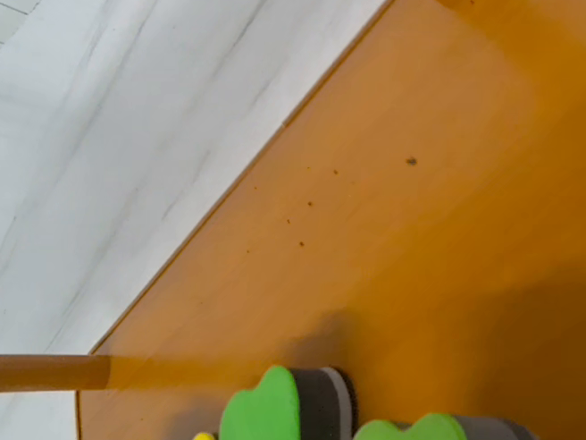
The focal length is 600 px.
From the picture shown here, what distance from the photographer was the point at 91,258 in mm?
378

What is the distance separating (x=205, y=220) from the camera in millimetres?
266

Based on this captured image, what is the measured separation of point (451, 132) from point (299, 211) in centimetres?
6.8

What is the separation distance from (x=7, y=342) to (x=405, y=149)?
1.250 ft

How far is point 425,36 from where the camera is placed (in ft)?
0.58

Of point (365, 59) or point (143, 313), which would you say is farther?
point (143, 313)

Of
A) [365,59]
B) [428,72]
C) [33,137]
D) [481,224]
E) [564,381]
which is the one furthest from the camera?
[33,137]

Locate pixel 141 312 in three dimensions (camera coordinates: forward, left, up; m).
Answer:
(0.298, 0.064, -0.040)

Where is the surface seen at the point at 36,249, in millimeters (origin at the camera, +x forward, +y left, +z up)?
(461, 162, -20)

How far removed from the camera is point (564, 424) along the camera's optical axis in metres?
0.12

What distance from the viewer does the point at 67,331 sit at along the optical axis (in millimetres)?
389

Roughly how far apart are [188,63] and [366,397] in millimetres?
206

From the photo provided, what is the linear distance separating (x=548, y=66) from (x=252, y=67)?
0.15 m

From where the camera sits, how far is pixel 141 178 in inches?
13.56

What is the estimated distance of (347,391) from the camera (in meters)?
0.17

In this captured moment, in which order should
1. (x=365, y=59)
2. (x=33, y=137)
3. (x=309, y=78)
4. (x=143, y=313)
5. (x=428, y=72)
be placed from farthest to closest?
(x=33, y=137)
(x=143, y=313)
(x=309, y=78)
(x=365, y=59)
(x=428, y=72)

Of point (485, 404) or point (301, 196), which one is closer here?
point (485, 404)

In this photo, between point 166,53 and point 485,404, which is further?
point 166,53

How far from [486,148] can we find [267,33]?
14.0 cm

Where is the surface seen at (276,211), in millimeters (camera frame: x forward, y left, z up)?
(225, 4, 3)

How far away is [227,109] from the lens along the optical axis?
28.2cm

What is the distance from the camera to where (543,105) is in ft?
0.46

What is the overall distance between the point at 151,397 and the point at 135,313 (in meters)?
0.04
